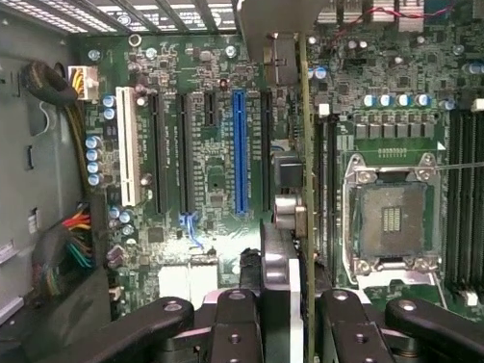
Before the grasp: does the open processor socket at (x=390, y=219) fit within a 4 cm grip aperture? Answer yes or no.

No.

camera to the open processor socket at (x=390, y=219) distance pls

Around 29.3 cm.

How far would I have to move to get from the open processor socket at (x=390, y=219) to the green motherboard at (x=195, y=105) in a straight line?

Around 17.3 cm.

